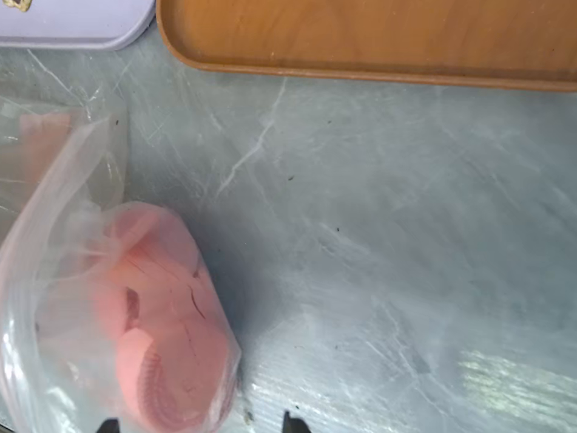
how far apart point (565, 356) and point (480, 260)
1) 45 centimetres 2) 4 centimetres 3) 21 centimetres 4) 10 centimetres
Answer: 2)
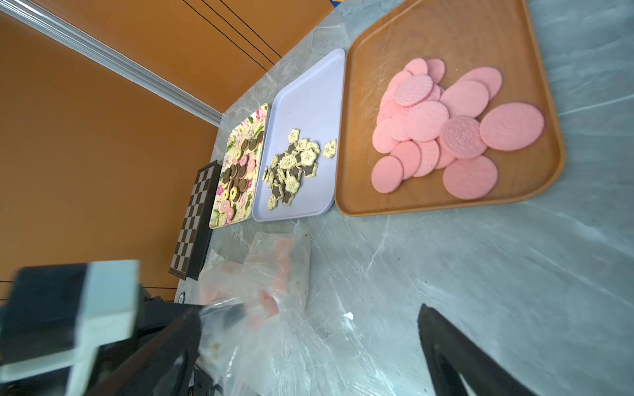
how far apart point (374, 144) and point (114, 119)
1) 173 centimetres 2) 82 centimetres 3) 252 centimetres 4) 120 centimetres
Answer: 2)
